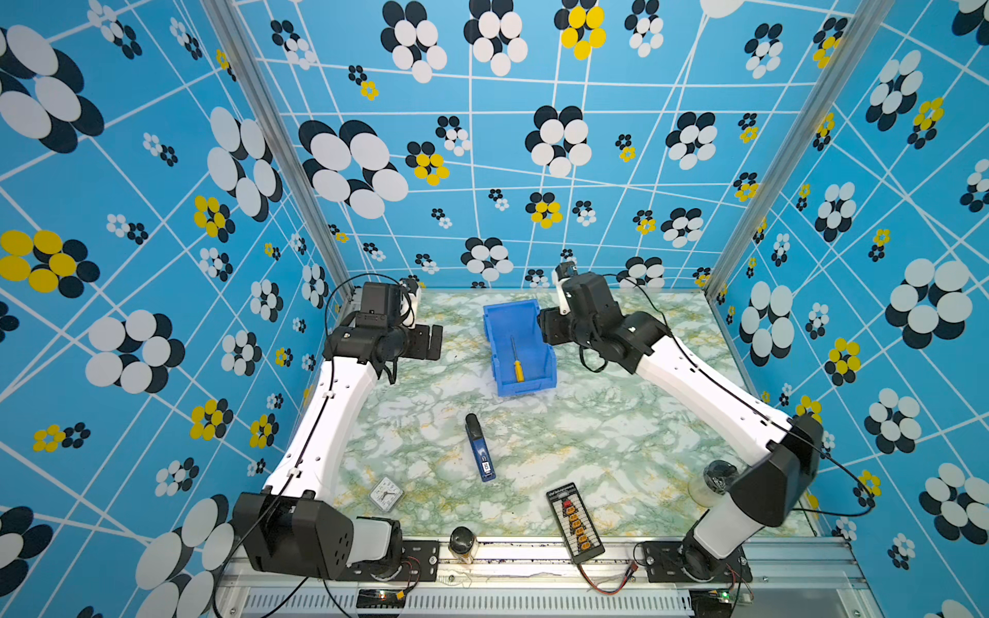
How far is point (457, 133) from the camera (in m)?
0.893
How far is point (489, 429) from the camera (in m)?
0.927
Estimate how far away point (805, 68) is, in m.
0.777
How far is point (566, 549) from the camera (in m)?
0.765
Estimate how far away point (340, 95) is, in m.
0.827
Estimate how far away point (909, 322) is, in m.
0.652
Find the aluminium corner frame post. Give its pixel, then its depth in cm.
(222, 13), 69.0 cm
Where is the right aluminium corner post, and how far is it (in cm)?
(871, 15), 68.7 cm
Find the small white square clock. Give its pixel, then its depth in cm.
(386, 494), 81.5 cm
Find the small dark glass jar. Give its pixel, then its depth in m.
(462, 542), 0.678 m
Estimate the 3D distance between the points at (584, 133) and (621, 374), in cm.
61.6
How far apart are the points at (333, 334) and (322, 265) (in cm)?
69.0
